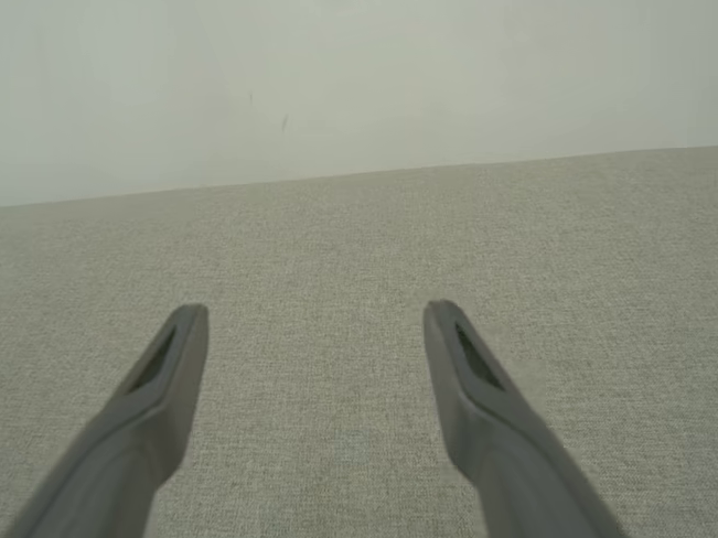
In the actual world, the spot at 95,36 is how far from the spot at 710,393? Answer in a sentence.
Answer: Going straight from the spot at 95,36 to the spot at 710,393 covers 69.2 centimeters.
Give the 3D distance separating the spot at 94,206 and the spot at 199,103. Answer in a sentence.
Answer: The distance from the spot at 94,206 to the spot at 199,103 is 22.2 centimeters.
Determine whether the spot at 609,186 or the spot at 95,36 is closer to the camera. Answer in a sentence.
Answer: In the depth comparison of the spot at 609,186 and the spot at 95,36, the closer one is the spot at 609,186.
Is the spot at 710,393 in excess of 52 centimeters from the lens?
Answer: no
